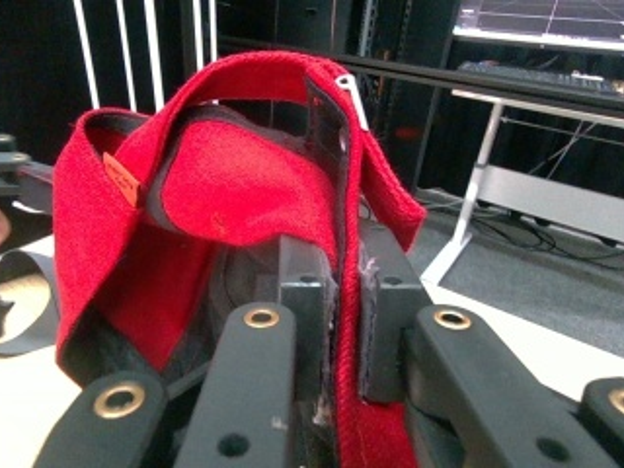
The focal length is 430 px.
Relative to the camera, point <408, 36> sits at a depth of 76.5 in.
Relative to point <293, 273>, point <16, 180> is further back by 4.8 in.
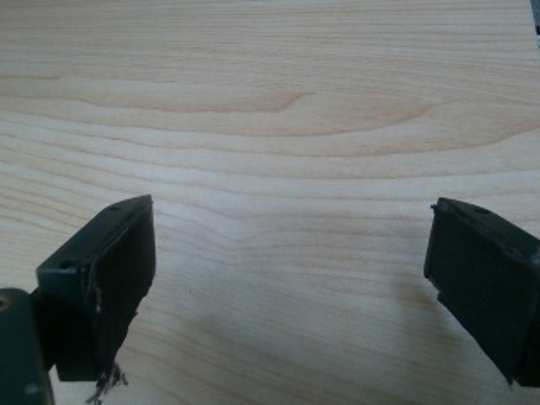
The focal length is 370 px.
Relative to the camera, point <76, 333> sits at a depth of 2.5 in.
